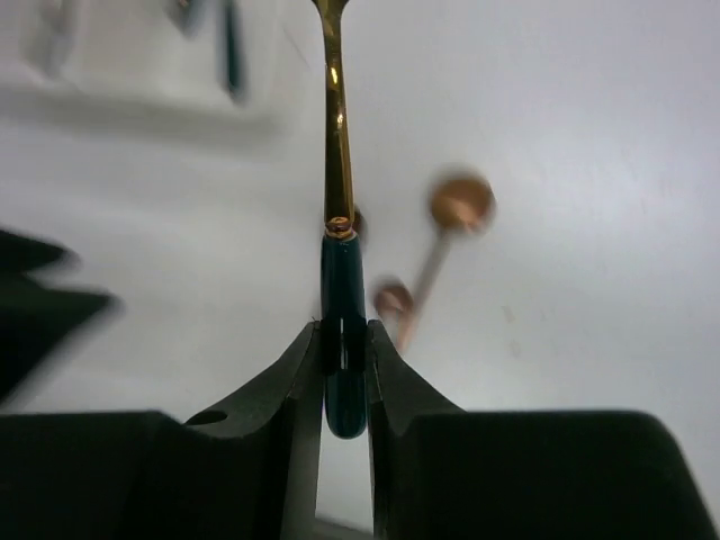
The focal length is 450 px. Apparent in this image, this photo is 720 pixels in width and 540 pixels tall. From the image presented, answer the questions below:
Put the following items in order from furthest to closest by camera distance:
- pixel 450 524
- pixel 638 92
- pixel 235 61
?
pixel 235 61 → pixel 638 92 → pixel 450 524

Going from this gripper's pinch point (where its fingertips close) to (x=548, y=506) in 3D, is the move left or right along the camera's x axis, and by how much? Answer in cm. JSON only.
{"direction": "right", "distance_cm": 1.8}

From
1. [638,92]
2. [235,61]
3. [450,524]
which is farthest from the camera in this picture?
[235,61]

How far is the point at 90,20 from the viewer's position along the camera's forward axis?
409mm

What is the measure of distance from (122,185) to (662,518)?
47.0 centimetres

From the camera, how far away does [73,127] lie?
0.422 metres

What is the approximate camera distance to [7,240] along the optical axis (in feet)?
0.755

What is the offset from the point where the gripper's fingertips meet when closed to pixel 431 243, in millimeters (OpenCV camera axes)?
(62, -44, 216)

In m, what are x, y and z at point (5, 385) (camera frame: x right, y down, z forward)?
(-0.159, 0.050, 0.196)

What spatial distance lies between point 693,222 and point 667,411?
14.5 cm

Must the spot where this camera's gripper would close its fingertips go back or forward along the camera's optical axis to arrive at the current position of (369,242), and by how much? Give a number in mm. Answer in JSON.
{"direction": "forward", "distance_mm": 226}

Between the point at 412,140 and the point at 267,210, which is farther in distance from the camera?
the point at 267,210

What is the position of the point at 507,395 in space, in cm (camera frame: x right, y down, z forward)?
(11.8, 9.9, 35.9)

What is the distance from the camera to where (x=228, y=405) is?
0.265 feet

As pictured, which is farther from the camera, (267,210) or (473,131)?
(267,210)

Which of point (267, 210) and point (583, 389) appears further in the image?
point (267, 210)

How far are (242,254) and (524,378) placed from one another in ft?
0.857

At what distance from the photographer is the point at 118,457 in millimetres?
32

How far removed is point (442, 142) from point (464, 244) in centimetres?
8.5

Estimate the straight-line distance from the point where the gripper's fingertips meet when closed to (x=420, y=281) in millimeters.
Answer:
226

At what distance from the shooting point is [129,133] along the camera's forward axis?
411 millimetres

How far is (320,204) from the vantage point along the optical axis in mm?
381

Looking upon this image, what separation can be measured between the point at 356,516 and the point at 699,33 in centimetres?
46.8

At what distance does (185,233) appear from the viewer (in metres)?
0.406

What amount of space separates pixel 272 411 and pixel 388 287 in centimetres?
29.9

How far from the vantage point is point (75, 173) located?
425 millimetres

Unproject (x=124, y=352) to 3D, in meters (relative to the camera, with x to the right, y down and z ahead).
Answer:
(-0.228, 0.076, 0.424)
